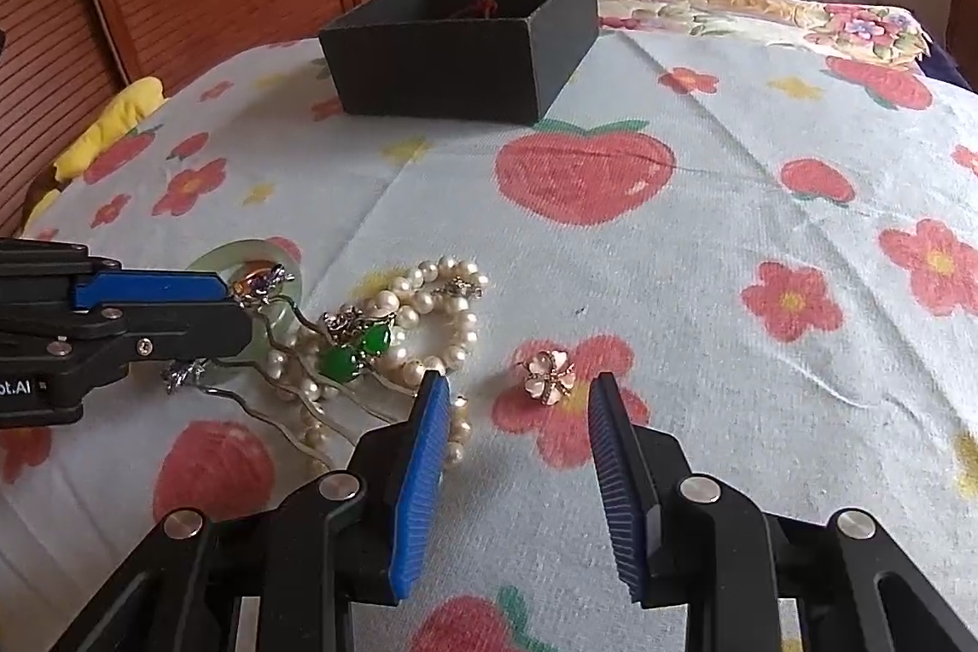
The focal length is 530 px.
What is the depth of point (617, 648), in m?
0.09
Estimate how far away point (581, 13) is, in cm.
28.7
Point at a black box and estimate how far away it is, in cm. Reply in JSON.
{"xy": [453, 51], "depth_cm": 24.1}
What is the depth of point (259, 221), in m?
0.23
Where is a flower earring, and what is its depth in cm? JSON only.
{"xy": [549, 373], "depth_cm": 14.3}
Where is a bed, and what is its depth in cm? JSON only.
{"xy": [777, 367], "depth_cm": 14.2}
